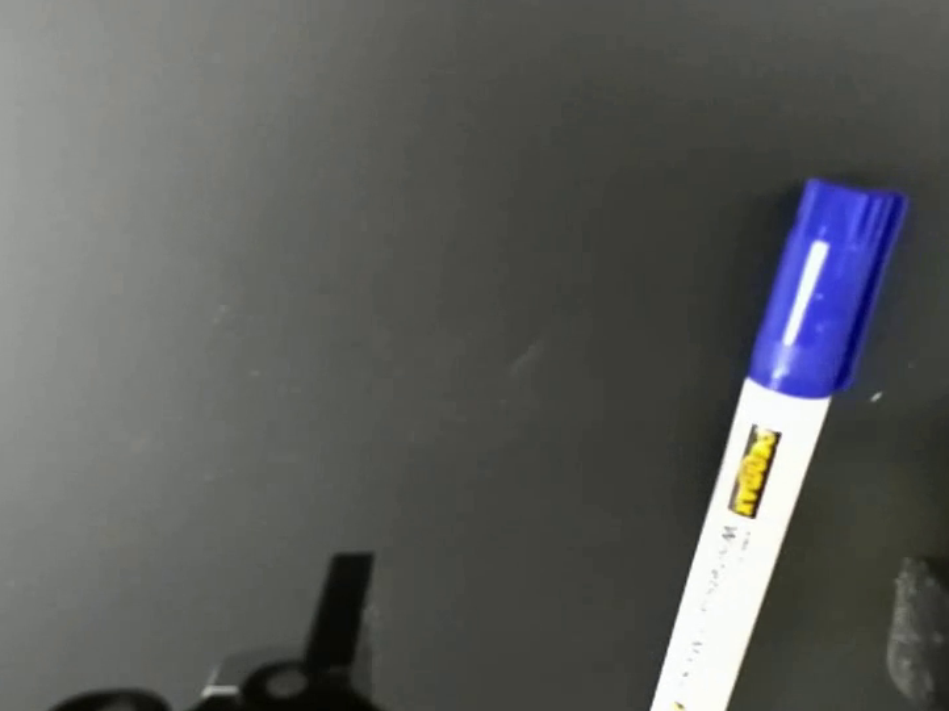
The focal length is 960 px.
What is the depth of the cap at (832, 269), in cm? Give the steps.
True size ≈ 3.7 cm
Edge pixels: (792, 395), (858, 189)
Size in pixels = √((858 - 792)² + (395 - 189)²) = 216 px
Depth = focal length × true size / size in pixels = 960 × 3.7 / 216 = 16.4 cm
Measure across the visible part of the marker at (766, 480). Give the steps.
True size ≈ 1.6 cm
Edge pixels: (721, 465), (800, 491)
Size in pixels = √((800 - 721)² + (491 - 465)²) = 83 px
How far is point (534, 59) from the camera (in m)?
0.170
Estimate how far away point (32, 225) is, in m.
0.188
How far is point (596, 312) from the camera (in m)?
0.188
